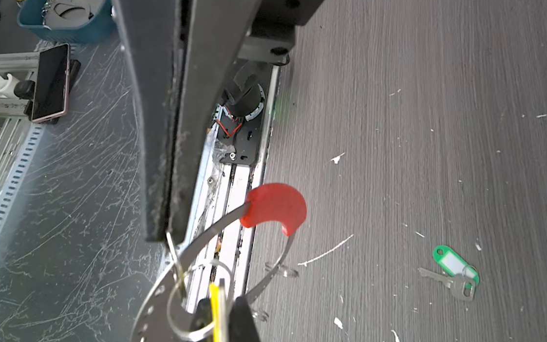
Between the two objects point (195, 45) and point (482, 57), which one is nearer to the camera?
point (195, 45)

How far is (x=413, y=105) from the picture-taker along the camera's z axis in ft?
1.604

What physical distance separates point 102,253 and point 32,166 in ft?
0.803

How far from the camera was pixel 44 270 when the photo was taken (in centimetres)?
50.2

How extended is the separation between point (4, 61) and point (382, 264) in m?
0.859

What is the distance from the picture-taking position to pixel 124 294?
1.539 ft

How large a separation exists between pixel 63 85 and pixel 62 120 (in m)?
0.068

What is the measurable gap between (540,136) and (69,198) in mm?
686

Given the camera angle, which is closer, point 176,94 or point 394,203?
point 176,94

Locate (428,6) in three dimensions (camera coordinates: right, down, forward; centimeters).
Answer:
(24.0, -24.4, 53.2)

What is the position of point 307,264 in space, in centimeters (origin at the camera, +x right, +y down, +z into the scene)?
(3.9, 10.9, 45.0)

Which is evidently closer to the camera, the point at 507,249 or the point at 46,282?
the point at 507,249

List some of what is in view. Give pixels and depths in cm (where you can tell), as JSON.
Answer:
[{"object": "red sleeve", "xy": [273, 209]}, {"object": "keyring", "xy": [151, 312]}, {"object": "green key", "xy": [456, 270], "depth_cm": 42.4}, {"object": "yellow key", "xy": [216, 316], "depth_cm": 8.5}]

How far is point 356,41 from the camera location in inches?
21.05

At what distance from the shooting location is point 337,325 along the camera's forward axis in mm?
426

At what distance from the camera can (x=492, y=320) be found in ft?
1.337

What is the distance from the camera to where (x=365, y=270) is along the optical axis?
439 mm

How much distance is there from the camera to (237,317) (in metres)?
0.085
